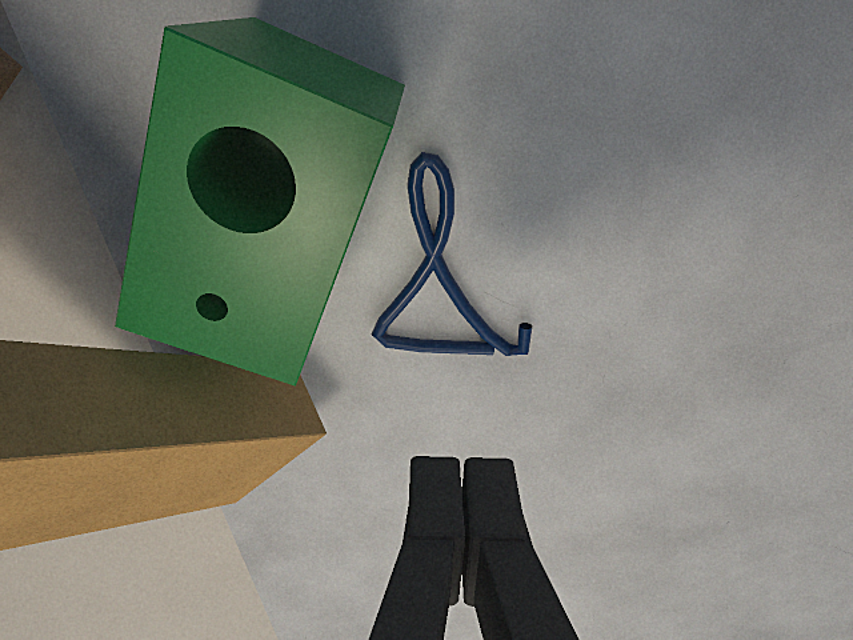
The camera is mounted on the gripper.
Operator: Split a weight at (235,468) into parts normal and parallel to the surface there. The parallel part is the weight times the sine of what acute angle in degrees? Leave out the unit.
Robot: 44
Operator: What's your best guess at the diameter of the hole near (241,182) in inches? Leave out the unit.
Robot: 1
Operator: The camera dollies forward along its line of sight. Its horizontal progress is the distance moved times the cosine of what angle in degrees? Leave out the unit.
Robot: 60
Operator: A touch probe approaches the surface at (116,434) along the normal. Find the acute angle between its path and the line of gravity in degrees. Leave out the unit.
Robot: 90
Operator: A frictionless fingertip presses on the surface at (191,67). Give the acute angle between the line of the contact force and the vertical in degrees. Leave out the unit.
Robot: 0
